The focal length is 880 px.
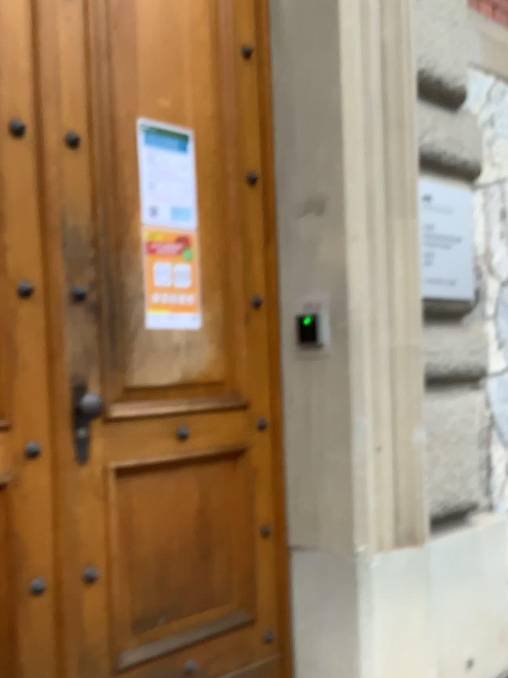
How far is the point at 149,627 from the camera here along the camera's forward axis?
2.54m

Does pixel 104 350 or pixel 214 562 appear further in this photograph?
pixel 214 562

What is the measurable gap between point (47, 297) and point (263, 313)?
823 millimetres

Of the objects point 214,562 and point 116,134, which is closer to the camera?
point 116,134

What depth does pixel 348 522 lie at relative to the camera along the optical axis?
2718 mm

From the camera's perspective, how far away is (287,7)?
288 centimetres

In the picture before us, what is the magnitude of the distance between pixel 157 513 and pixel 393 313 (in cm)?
96

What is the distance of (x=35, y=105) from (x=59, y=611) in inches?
51.8

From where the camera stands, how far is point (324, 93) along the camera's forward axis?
2810 mm

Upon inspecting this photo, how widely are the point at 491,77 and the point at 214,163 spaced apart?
1.39 meters

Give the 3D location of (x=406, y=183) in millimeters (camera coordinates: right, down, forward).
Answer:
(493, -504, 2855)

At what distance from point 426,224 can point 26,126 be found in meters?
1.39

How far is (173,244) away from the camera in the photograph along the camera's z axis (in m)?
2.70

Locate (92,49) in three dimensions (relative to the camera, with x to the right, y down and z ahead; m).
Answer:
(-0.44, -0.80, 2.49)

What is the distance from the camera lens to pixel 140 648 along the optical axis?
2514 millimetres

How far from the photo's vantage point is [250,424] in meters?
2.87

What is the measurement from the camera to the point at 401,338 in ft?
9.20

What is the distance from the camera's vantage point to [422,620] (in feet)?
9.51

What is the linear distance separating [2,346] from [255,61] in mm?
1368

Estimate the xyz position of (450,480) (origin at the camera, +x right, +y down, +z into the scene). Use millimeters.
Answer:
(718, 519, 3161)
